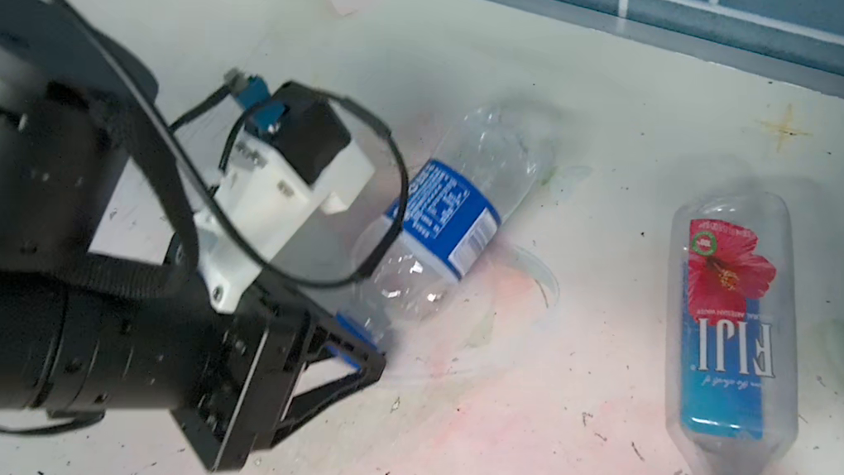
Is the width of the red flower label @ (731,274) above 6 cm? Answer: no
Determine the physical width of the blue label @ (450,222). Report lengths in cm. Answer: 5.2 cm
